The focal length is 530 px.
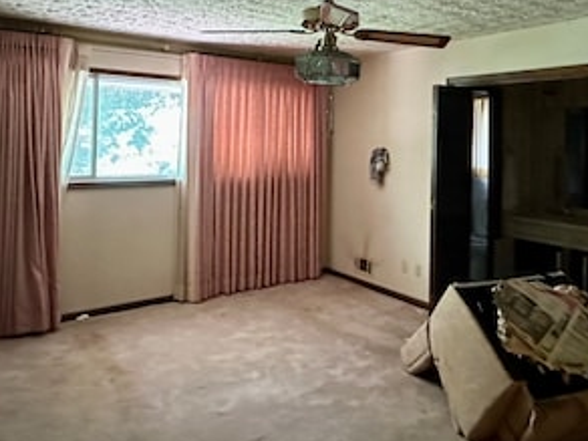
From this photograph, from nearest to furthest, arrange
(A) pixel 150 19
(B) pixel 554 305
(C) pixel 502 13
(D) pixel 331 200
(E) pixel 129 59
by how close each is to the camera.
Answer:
(B) pixel 554 305
(C) pixel 502 13
(A) pixel 150 19
(E) pixel 129 59
(D) pixel 331 200

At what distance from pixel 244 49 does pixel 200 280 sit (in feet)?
6.94

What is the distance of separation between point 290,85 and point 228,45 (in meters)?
0.75

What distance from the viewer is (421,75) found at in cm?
454

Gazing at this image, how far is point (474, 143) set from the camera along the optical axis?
418cm

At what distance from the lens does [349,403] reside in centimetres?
317

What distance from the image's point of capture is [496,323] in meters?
2.75

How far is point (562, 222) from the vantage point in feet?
12.2

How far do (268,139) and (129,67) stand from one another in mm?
1379

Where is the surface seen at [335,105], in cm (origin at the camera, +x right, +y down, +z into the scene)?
(46, -126, 556)

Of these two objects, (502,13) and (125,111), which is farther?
(125,111)

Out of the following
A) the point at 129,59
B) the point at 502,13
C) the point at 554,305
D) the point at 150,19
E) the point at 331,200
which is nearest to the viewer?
the point at 554,305

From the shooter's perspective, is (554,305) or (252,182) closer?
(554,305)

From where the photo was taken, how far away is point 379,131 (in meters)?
5.07

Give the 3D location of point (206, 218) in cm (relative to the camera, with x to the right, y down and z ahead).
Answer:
(-74, -7, 494)

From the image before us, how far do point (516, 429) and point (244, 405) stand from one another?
145cm

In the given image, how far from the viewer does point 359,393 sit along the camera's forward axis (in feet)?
10.7

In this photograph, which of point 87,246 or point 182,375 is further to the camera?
point 87,246

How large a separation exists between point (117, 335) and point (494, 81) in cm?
334

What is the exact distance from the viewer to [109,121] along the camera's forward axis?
4644 millimetres

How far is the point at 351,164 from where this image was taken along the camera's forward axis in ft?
18.0

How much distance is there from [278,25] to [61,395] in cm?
266

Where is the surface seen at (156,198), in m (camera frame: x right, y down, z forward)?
(-1.17, -0.25, 4.89)
